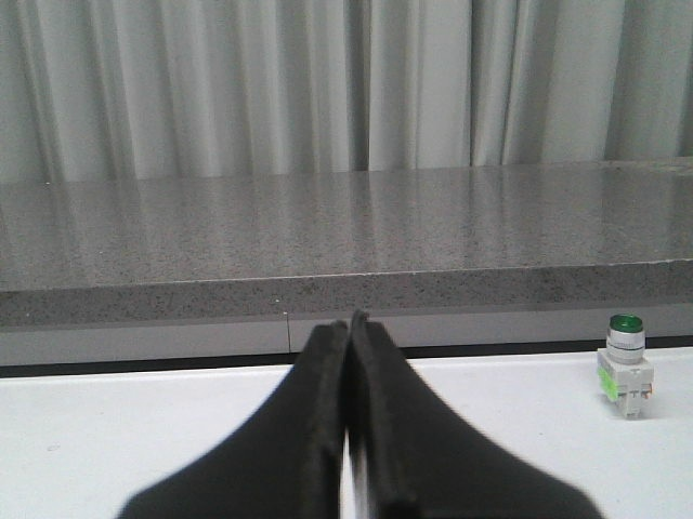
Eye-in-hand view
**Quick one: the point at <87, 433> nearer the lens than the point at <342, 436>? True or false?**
false

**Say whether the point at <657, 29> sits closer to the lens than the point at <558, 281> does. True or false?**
false

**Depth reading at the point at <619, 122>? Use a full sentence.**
By my estimate, the point at <619, 122> is 46.2 inches from the camera.

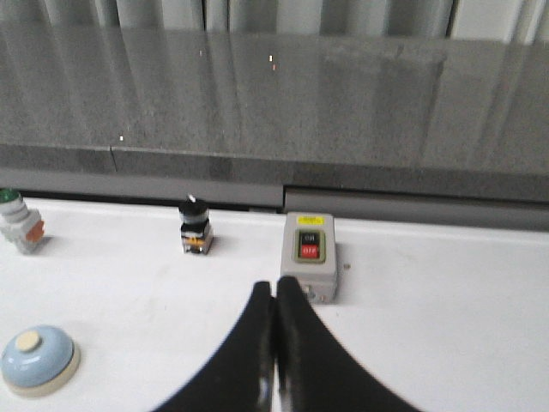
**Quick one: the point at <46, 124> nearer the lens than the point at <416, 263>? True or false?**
false

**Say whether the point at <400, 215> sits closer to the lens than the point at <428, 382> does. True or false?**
false

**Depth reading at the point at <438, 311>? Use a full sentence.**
By my estimate, the point at <438, 311> is 17.7 inches from the camera.

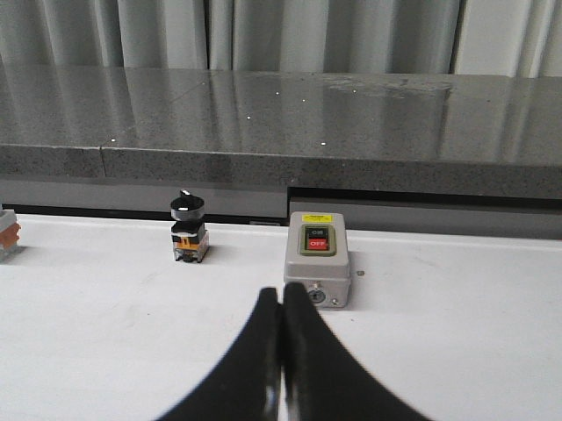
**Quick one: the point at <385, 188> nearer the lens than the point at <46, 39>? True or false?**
true

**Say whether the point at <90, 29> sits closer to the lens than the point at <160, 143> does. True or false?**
false

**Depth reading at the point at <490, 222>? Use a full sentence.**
By my estimate, the point at <490, 222> is 20.1 inches from the camera.

